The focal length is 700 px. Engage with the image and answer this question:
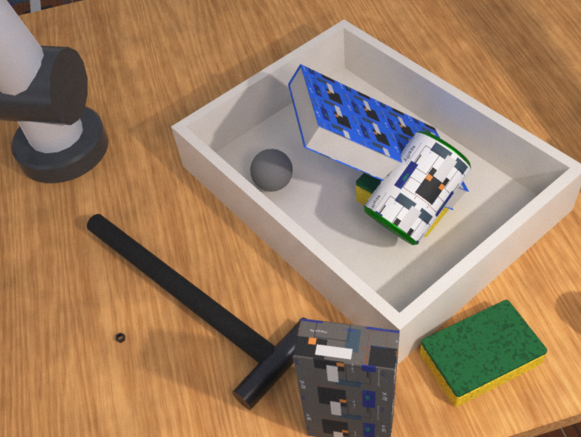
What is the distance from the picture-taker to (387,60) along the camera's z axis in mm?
946

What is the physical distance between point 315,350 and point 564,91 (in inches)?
24.04

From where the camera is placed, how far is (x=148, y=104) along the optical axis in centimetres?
103.3

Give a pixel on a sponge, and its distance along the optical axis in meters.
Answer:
(482, 352), 0.710 meters

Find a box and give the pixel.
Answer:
(346,380)

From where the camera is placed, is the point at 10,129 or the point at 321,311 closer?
the point at 321,311

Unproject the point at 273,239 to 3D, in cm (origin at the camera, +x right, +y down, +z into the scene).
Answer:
(-2.0, 2.5, 82.8)

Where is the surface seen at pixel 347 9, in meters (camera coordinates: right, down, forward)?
(0.092, -0.337, 1.132)

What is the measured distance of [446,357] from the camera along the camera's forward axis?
2.330 ft

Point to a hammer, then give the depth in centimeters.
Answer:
(209, 312), 77.5 centimeters

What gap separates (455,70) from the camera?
1020mm

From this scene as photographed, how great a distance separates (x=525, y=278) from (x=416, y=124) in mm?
234

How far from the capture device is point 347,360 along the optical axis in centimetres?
56.1

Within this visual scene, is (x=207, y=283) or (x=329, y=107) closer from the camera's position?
(x=329, y=107)

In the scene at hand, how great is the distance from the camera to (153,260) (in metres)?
0.825

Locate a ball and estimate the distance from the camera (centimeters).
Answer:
[271,169], 86.3 centimeters

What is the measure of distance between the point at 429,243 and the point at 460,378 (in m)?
0.188

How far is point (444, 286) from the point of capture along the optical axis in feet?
2.329

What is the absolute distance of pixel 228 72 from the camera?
1.062 m

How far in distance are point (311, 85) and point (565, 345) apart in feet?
1.293

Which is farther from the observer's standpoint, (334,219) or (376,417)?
(334,219)
